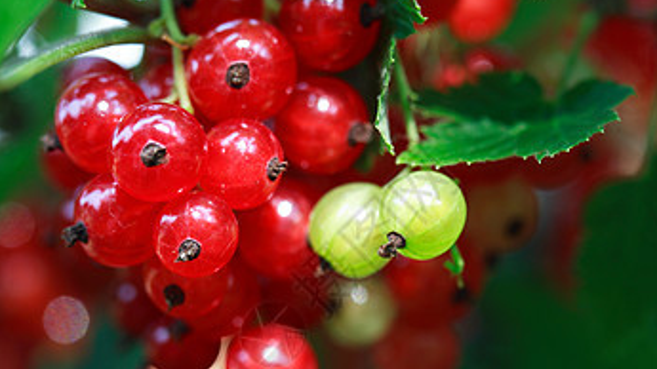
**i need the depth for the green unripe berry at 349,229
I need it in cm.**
12.9 cm

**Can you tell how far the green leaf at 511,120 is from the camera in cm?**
14.3 cm

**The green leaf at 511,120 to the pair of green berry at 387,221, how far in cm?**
2.4 cm

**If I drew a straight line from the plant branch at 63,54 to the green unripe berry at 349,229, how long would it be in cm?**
3.4 cm

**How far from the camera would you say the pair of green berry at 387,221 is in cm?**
12.7 cm

